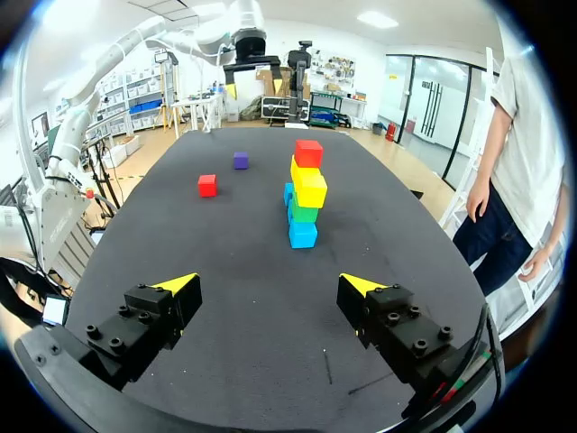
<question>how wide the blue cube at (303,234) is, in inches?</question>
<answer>Best guess: 1.4 inches.</answer>
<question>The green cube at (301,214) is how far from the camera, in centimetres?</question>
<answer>That's 23.8 centimetres.</answer>
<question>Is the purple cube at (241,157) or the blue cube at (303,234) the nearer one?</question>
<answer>The blue cube is nearer.</answer>
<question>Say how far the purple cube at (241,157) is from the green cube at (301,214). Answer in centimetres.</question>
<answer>Around 23.5 centimetres, point to point.</answer>
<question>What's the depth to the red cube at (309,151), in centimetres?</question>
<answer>The depth is 23.3 centimetres.</answer>
